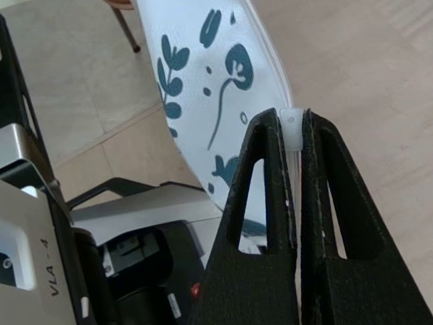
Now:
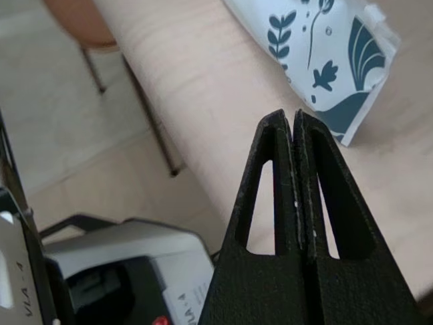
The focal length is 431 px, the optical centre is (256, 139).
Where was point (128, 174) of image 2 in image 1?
[165, 135]
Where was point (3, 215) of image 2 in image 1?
[26, 190]
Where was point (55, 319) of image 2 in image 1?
[84, 297]
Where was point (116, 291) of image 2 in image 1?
[155, 254]
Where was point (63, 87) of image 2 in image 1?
[98, 48]
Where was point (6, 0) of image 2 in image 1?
out of view
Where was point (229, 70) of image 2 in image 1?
hidden
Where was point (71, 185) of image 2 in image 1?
[110, 147]
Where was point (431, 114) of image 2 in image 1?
out of view
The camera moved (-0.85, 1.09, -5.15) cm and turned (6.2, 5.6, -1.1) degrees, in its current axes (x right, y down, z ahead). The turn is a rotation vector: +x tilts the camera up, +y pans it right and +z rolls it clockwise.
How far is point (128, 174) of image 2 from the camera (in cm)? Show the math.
In image 1: (165, 135)
Lens distortion: small
With the camera's turn undone = (165, 135) rotated by (-6.2, -5.6, 1.1) degrees = (119, 180)
Shift in x = 119 - 128 = -9 px, too small to triangulate
Depth ≈ 121.9 cm
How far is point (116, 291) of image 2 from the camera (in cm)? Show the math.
In image 1: (155, 254)
Lens distortion: small
With the camera's turn undone = (155, 254) rotated by (-6.2, -5.6, 1.1) degrees = (102, 307)
Shift in y = 307 - 291 = 16 px
Pixels from centre = 307 - 139 = 168 px
Depth = (focal length * move down - pixels from centre * move ahead) / shift = (431 * 1.09 - 168 * (-5.15)) / 16 = (469.79 - (-865.2)) / 16 = 1334.99 / 16 = 83.4 cm
